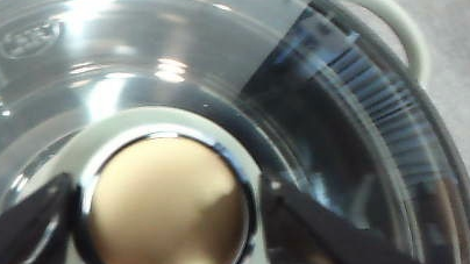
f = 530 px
If the round knob near 169,208 were nudged slightly to the left in the image, would the gap between it and the lid near 57,35 in the photo shrink?
yes
If a flash went off at the camera, which object would its light reach first, the lid near 57,35 or the round knob near 169,208?
the round knob
When painting this scene from back to front, would the lid near 57,35 be painted before the round knob near 169,208?
yes
If a gradient fades the image to black at its bottom edge, which of the round knob near 169,208 or the lid near 57,35 would be dimmed more?
the round knob
Counting pixel rows from the top of the image, which of the round knob near 169,208 or the lid near 57,35 has the lower row index?
the lid
Answer false or true: the round knob near 169,208 is to the left of the lid near 57,35.
false
